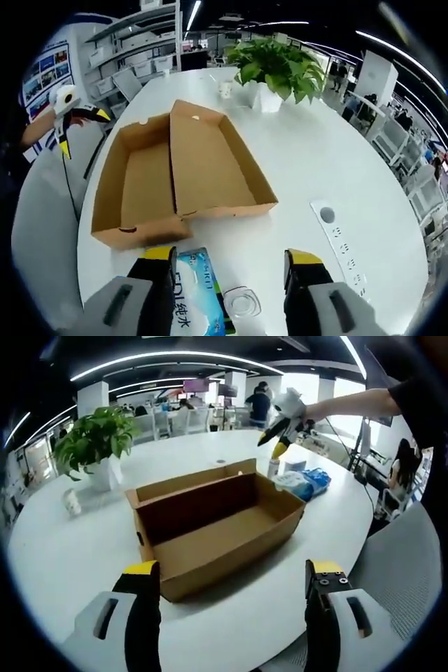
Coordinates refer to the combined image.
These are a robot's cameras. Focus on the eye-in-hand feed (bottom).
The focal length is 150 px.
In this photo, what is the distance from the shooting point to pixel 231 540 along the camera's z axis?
0.979 feet

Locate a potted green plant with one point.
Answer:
[98, 441]

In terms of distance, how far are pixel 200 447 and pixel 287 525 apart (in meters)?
0.668

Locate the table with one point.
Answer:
[84,546]

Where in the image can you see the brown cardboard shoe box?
[210,528]

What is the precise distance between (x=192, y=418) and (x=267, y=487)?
2224mm

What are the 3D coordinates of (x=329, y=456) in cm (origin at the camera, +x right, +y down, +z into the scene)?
(166.0, -69.8, 201.3)

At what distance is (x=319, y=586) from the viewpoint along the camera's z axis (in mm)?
65

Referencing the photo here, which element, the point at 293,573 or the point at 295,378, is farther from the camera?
the point at 295,378

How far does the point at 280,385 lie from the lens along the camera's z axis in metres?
4.308

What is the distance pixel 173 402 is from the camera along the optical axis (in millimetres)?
4753

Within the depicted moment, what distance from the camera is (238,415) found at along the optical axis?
275.9 cm

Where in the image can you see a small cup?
[70, 502]

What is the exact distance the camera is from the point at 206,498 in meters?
0.312

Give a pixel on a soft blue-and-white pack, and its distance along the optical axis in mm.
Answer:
(301, 483), 379 mm

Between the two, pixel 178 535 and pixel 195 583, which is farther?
pixel 178 535

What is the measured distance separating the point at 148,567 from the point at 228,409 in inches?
165.04

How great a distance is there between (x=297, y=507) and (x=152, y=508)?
28.6 cm

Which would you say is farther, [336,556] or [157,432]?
[157,432]

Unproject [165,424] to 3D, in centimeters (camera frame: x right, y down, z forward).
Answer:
(-129.2, -149.2, 253.5)

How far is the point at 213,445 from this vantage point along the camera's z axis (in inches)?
31.78

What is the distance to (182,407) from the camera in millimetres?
2125
